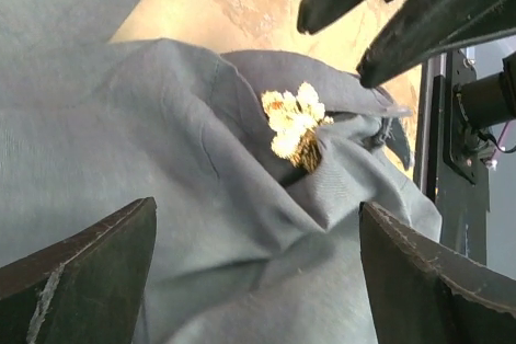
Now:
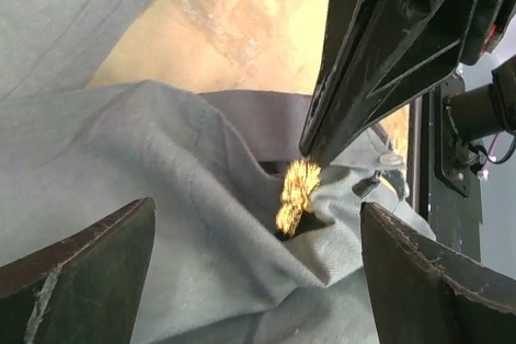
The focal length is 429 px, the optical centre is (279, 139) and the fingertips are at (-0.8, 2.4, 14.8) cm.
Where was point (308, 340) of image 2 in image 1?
[310, 277]
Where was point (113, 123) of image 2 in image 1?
[131, 74]
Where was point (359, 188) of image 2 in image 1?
[366, 146]
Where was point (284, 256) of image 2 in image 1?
[288, 203]
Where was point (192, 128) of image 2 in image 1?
[206, 83]
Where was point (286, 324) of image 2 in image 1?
[290, 265]
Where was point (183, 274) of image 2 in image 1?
[194, 216]
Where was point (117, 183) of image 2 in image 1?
[134, 129]
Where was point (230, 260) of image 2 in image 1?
[237, 207]
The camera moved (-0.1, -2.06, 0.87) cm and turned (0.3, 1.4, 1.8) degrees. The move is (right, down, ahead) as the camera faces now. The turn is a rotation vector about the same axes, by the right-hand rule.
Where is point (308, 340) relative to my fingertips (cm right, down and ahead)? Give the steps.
Same point in image 1: (310, 277)
Lens distortion: small
Without the rotation = (310, 277) rotated by (-0.3, -1.4, -1.8) degrees = (304, 278)
Shift in y = 278 - 340 = -62 px
Pixels from centre = 278 - 139 = 139 px
Depth = (focal length · move down - pixels from centre · move ahead) / shift = (429 · (-2.06) - 139 · 0.87) / (-62) = (-883.74 - 120.93) / (-62) = -1004.67 / (-62) = 16.2 cm
Right of the camera = (x - centre x) · depth / focal length = (308 - 279) · 16.2 / 429 = 1.1 cm
Down from the camera = (y - centre y) · depth / focal length = (340 - 139) · 16.2 / 429 = 7.6 cm
From the fingertips = (right, down, depth) - fingertips = (1.1, 7.6, 16.2) - (-0.8, 2.4, 14.8) = (1.9, 5.2, 1.4) cm
Between the fingers? no
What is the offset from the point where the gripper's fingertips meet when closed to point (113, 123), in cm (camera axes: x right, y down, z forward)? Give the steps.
Same point in image 1: (131, 74)
Lens distortion: small
Without the rotation = (131, 74) rotated by (-0.3, -1.4, -1.8) degrees = (117, 81)
Shift in y = 81 - 123 = -42 px
Pixels from centre = 81 - 139 = -58 px
Depth = (focal length · move down - pixels from centre · move ahead) / shift = (429 · (-2.06) - (-58) · 0.87) / (-42) = (-883.74 - (-50.46)) / (-42) = -833.28 / (-42) = 19.8 cm
Right of the camera = (x - centre x) · depth / focal length = (113 - 279) · 19.8 / 429 = -7.7 cm
Down from the camera = (y - centre y) · depth / focal length = (123 - 139) · 19.8 / 429 = -0.7 cm
From the fingertips = (right, down, depth) - fingertips = (-7.7, -0.7, 19.8) - (-0.8, 2.4, 14.8) = (-6.9, -3.1, 5.0) cm
Between the fingers? no
